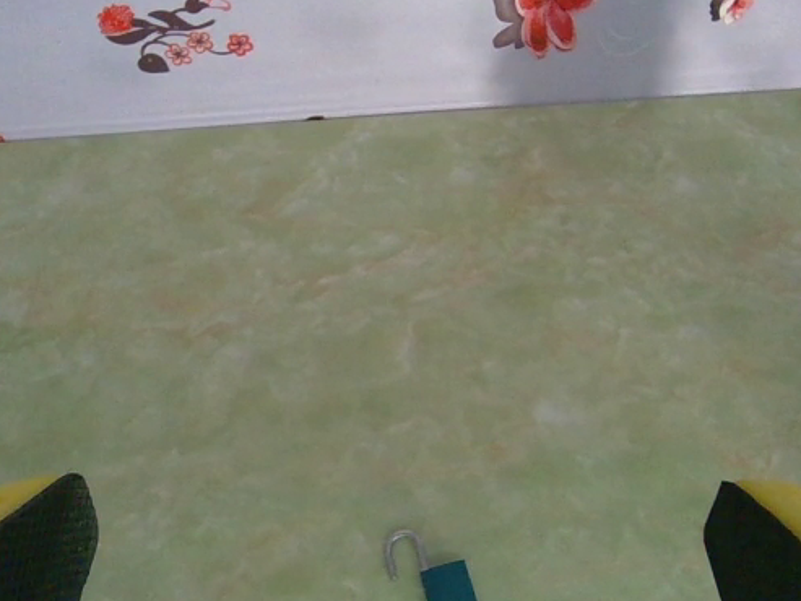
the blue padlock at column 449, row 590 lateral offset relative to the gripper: 0.024 metres right
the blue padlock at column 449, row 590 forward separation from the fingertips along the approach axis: 0.136 metres
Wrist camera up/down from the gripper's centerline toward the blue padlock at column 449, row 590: down
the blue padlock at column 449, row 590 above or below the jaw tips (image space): below
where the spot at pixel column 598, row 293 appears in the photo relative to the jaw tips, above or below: above
